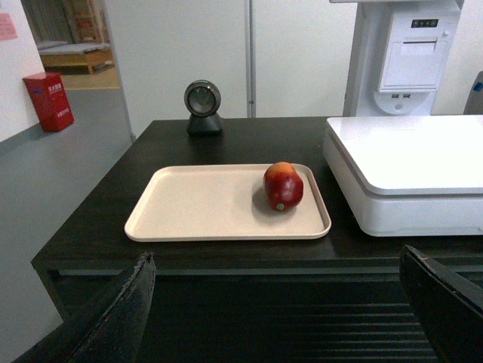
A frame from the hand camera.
With the gripper as reference, the beige tray sits to the left.
